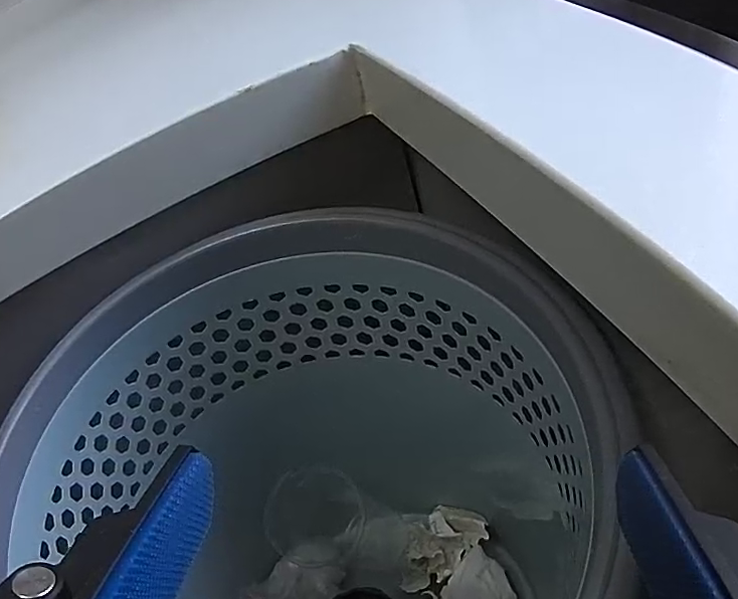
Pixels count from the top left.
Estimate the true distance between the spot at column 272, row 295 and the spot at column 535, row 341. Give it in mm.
140 mm
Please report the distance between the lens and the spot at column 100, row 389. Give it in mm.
287 mm
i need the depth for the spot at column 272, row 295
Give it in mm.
311 mm
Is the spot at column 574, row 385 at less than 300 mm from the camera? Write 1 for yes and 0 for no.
1
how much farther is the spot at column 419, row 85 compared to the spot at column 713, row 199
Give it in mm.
80 mm
